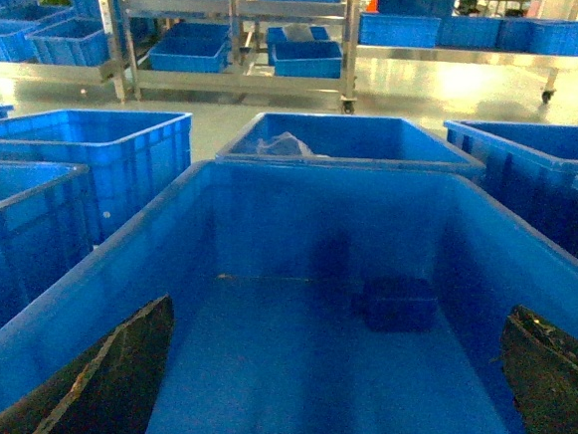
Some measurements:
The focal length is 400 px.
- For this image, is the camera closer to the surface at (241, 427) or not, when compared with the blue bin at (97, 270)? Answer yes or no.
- No
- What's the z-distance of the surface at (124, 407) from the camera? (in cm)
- 7.9 centimetres
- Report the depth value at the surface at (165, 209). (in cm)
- 35.0 centimetres
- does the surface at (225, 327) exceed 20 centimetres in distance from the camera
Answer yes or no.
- Yes
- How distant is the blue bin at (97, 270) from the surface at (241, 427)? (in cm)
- 18.8 centimetres
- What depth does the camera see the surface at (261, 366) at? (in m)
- 0.395 metres
